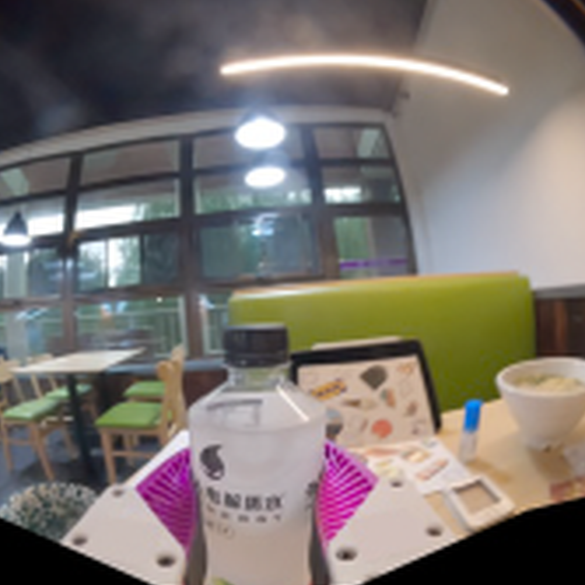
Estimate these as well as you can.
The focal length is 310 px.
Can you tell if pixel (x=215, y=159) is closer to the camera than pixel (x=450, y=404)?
Nope

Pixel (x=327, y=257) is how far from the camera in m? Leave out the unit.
2.40

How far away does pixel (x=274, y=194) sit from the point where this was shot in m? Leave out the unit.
2.42

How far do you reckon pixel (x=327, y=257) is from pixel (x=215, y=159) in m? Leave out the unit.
1.25

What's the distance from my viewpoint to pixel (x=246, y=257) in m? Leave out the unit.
2.39

